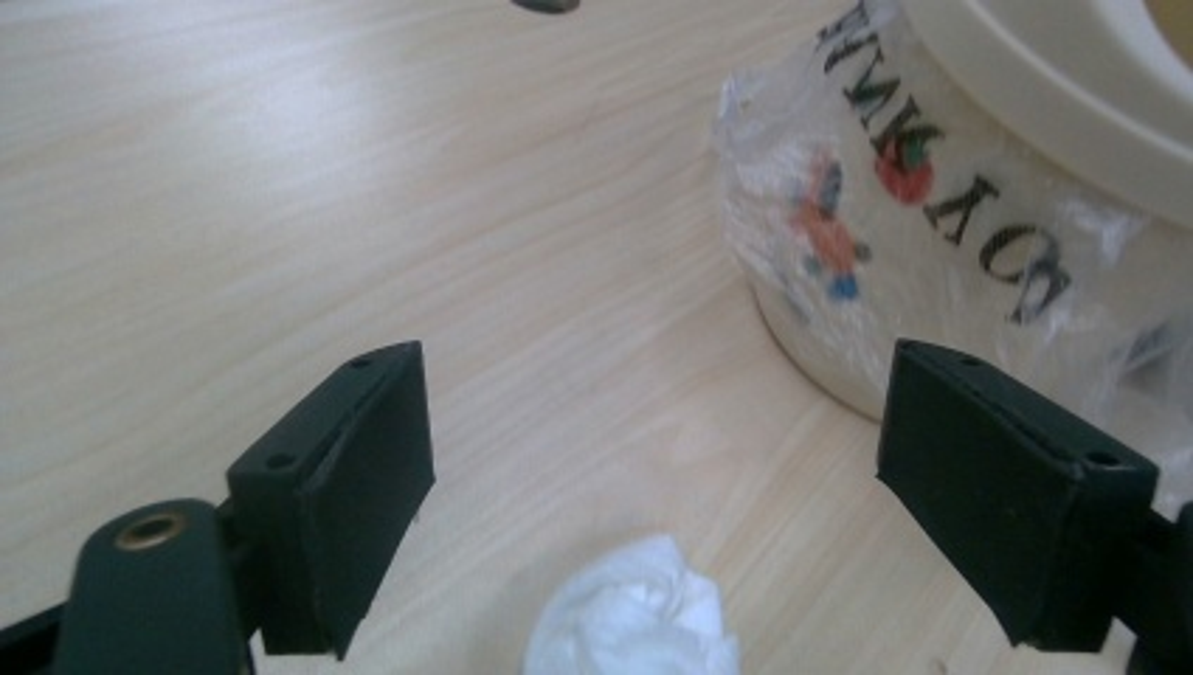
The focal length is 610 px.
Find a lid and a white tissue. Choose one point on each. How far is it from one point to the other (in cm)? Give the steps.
Lid: at (1070, 68), depth ~ 13.4 cm
White tissue: at (631, 614), depth ~ 15.3 cm
Gap across the image ~ 16.1 cm
Depth gap = 15.3 - 13.4 = 1.9 cm
Total distance = sqrt(gap across the image**2 + depth gap**2) = sqrt(16.1**2 + 1.9**2) = 16.2 cm
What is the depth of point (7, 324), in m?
0.191
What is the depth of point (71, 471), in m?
0.172
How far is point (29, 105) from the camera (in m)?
0.243
